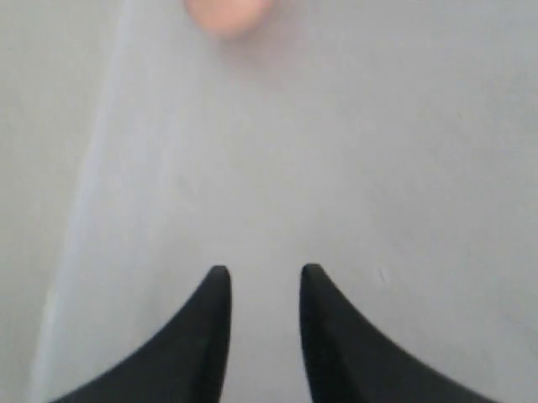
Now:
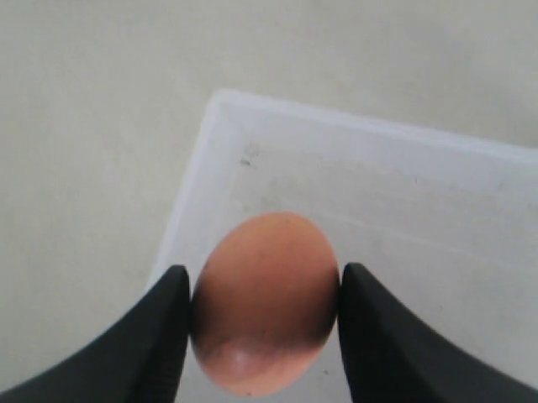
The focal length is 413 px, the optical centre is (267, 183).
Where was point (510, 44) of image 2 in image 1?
out of view
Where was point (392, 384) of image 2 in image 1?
on the gripper
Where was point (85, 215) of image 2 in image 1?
[32, 81]
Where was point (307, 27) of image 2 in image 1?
out of view
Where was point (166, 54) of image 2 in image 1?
out of view
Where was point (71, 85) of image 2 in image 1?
out of view
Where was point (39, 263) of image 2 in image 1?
out of view
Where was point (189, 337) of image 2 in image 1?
on the gripper
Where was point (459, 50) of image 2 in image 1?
out of view
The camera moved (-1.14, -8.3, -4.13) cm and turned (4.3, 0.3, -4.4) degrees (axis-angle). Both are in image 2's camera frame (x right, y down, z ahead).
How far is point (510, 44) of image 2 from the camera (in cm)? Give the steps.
In image 1: out of view, so can't triangulate
Depth ≈ 29.1 cm
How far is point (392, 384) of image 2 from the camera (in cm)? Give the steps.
In image 1: it moves with the camera, so can't triangulate
Depth ≈ 7.5 cm
